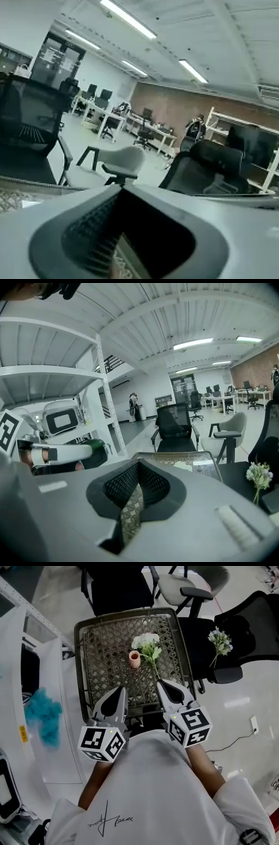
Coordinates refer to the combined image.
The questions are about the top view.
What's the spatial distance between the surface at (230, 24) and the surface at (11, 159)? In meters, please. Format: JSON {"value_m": 2.95}
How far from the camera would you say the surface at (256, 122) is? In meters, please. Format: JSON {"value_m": 3.86}
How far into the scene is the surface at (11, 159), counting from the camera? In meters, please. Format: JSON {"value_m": 0.89}
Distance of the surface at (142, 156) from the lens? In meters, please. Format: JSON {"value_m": 1.28}
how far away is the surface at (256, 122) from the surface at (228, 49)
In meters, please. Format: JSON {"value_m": 2.15}
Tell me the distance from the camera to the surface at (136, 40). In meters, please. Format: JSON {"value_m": 3.84}
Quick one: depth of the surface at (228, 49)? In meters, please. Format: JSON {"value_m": 2.72}
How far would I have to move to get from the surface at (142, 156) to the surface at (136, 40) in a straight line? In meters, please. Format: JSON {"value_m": 3.73}
